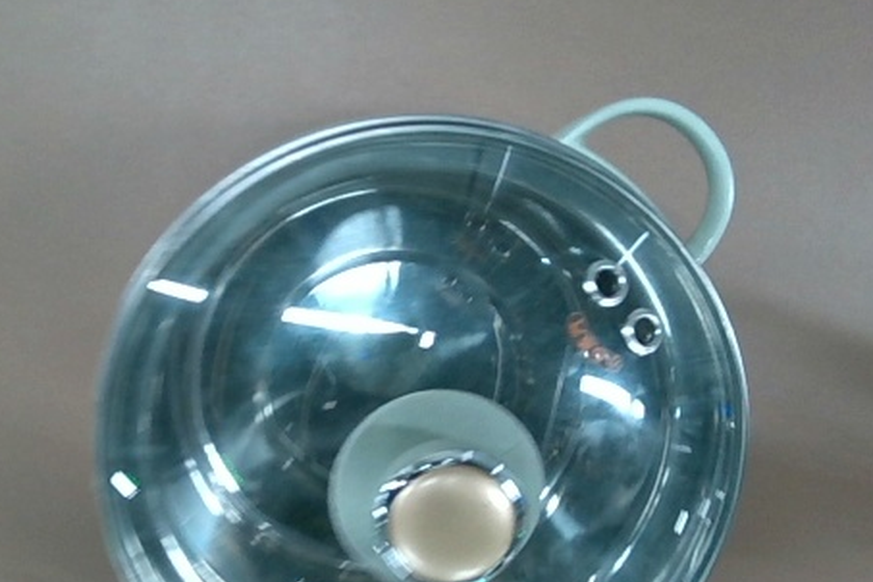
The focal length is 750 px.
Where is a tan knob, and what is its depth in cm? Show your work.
Location: (448, 525)
Opposite edges: (402, 557), (504, 489)
Size in pixels = sqrt((504 - 402)**2 + (557 - 489)**2) = 123 px
Actual size ~ 3.6 cm
Depth = focal length * actual size / size in pixels = 750 * 3.6 / 123 = 22.0 cm
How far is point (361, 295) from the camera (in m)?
0.337
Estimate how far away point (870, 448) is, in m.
0.430
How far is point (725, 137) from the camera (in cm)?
38.1
